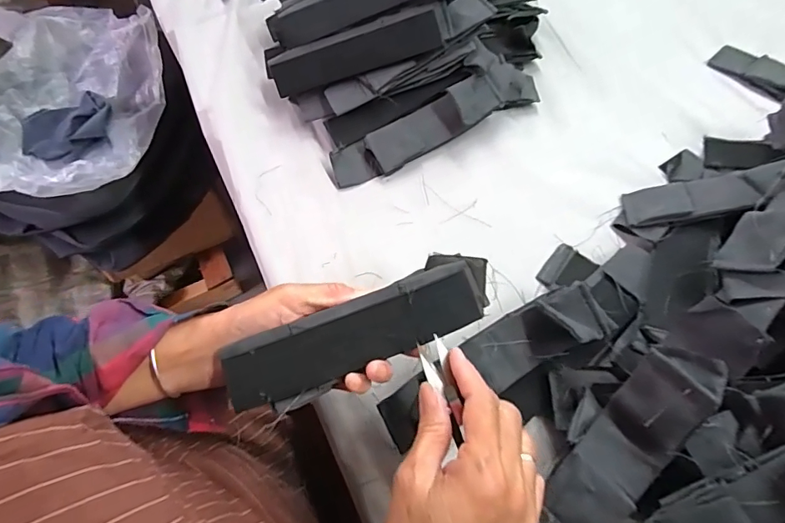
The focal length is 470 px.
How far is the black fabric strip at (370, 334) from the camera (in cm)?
32.7
